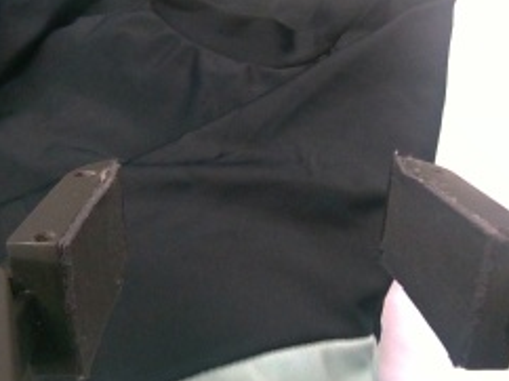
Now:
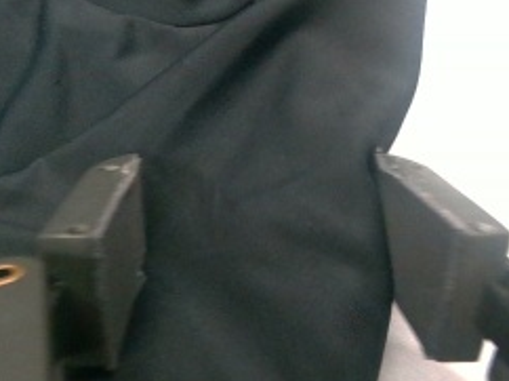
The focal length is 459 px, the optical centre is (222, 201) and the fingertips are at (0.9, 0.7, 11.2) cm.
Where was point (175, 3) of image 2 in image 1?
[277, 53]
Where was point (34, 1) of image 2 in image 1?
[190, 56]
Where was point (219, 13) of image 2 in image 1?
[305, 58]
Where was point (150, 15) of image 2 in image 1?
[261, 62]
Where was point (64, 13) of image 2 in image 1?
[208, 63]
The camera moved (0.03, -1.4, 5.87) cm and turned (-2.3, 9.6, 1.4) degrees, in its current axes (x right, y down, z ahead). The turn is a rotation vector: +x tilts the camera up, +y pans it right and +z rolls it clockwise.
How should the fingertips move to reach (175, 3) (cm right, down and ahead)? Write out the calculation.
In image 1: (277, 53)
Lens distortion: small
Corrected for the turn = (277, 53) rotated by (2.3, -9.6, -1.4) degrees = (196, 33)
Disparity in y = 33 - 3 = 30 px
Pixels from centre = 33 - 201 = -168 px
Depth = (focal length × move down - pixels from centre × move ahead) / disparity = (459 × (-1.4) - (-168) × 5.87) / 30 = (-642.6 - (-986.16)) / 30 = 343.56 / 30 = 11.5 cm
Right of the camera = (x - centre x) × depth / focal length = (175 - 222) × 11.5 / 459 = -1.2 cm
Down from the camera = (y - centre y) × depth / focal length = (3 - 201) × 11.5 / 459 = -5.0 cm
From the fingertips = (right, down, depth) - fingertips = (-1.2, -5.0, 11.5) - (0.9, 0.7, 11.2) = (-2.1, -5.7, 0.3) cm
Would closing now pinch that exact spot? no
